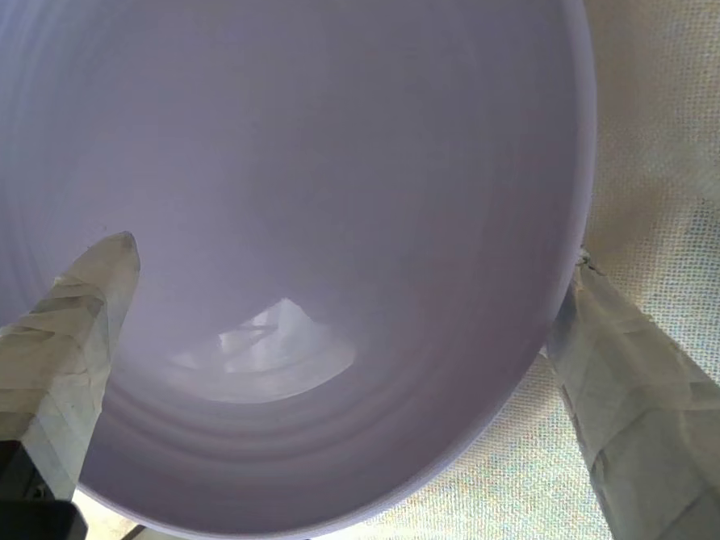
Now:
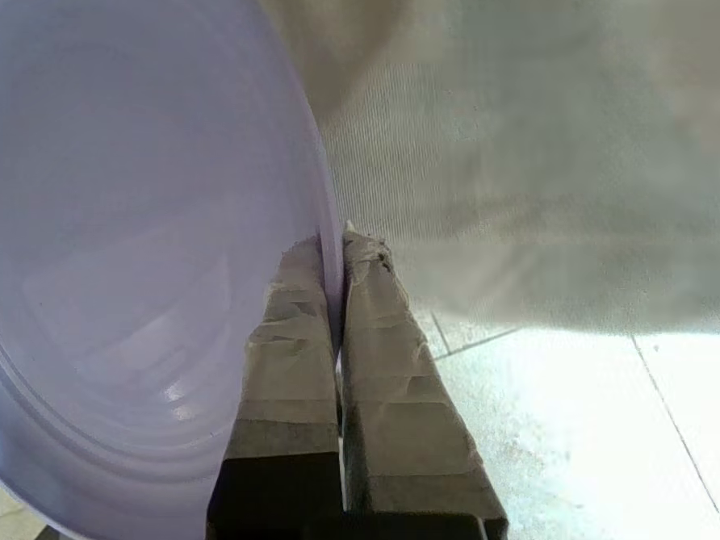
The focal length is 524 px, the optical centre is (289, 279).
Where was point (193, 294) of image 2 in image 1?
out of view
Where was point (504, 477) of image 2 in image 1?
out of view
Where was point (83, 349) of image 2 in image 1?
out of view
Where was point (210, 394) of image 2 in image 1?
out of view
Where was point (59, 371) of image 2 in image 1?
out of view
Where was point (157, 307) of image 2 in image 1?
out of view
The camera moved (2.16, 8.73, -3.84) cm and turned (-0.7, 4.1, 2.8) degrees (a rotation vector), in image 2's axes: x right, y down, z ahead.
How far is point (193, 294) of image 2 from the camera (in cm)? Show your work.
Same point in image 1: out of view, so can't triangulate
Depth by eye ≈ 18.5 cm
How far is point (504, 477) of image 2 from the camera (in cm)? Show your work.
Same point in image 1: out of view, so can't triangulate
Depth by eye ≈ 61.7 cm
